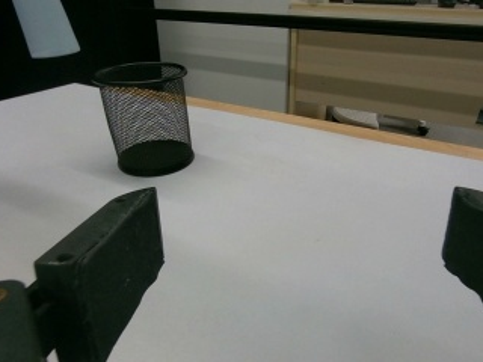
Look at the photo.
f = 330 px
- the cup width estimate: 7.6 centimeters
